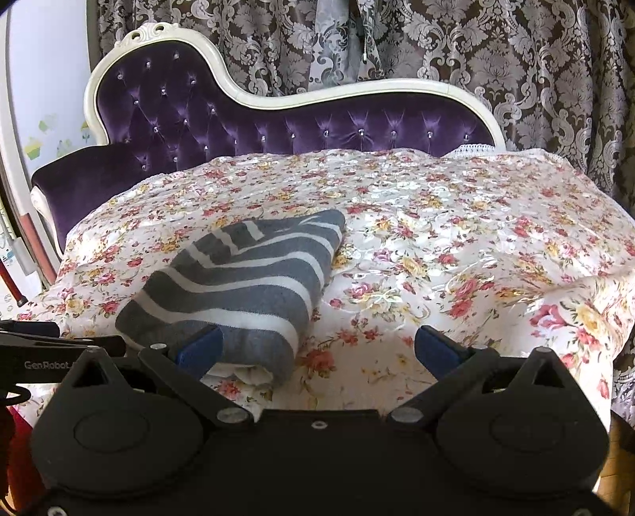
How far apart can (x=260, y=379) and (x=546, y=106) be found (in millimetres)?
878

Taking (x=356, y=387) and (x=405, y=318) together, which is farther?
(x=405, y=318)

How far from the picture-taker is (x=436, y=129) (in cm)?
64.9

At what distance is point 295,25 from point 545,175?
0.72m

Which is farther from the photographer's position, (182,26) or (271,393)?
(182,26)

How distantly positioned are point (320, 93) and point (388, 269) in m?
0.62

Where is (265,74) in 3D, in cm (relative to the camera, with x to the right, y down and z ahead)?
(-16.3, -54.0, 72.7)

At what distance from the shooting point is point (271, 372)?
0.529 ft

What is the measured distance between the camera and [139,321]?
0.18m

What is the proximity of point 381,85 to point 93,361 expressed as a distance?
0.79m

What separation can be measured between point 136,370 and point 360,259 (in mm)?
256

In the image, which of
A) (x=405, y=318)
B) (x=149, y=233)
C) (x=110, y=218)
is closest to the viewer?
(x=405, y=318)

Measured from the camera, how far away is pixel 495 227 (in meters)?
0.35

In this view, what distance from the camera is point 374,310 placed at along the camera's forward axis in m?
0.24

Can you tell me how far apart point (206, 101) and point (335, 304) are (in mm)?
790

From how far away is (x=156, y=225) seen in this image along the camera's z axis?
0.43 metres

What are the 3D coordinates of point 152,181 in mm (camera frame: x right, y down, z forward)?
(-433, -201, 651)

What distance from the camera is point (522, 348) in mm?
136

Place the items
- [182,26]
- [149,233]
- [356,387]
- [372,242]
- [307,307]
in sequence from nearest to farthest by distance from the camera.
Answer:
[356,387] → [307,307] → [372,242] → [149,233] → [182,26]

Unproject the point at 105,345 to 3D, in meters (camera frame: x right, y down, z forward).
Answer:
(-0.140, 0.055, 0.148)

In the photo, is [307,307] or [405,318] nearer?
[307,307]

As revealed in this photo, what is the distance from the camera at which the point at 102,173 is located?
62.7 centimetres

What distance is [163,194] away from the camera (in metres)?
0.58
